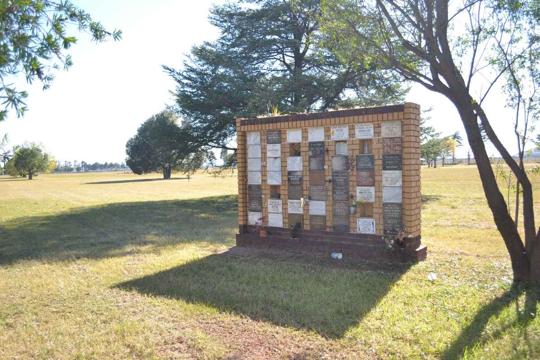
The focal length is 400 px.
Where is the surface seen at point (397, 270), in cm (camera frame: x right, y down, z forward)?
(200, 142, 622)

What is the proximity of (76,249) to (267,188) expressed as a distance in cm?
461

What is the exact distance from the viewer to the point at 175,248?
343 inches

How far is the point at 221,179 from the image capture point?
53969mm

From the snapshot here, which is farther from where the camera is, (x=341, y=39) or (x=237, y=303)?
(x=341, y=39)

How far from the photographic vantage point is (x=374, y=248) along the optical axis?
6836 millimetres

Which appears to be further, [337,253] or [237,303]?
[337,253]

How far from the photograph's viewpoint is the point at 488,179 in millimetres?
5359

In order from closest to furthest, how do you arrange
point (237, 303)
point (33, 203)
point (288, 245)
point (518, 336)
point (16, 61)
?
point (16, 61), point (518, 336), point (237, 303), point (288, 245), point (33, 203)

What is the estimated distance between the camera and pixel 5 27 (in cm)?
277

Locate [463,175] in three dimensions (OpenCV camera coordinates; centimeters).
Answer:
(1802, -38, 3684)

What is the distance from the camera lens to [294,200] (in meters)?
7.74

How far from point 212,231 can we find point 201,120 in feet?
29.0

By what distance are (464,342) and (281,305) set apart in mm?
2041

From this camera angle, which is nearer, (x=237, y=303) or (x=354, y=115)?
(x=237, y=303)

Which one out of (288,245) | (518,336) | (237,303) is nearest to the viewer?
(518,336)

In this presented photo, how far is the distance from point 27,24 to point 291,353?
3.51 meters

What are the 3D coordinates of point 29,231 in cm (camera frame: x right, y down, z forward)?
(-708, 153, 1167)

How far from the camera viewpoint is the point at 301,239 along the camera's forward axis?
7629mm

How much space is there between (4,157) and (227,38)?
17.3 meters

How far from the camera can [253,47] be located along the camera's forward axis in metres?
17.5

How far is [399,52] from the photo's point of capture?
6.65 metres

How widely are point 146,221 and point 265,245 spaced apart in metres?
6.85
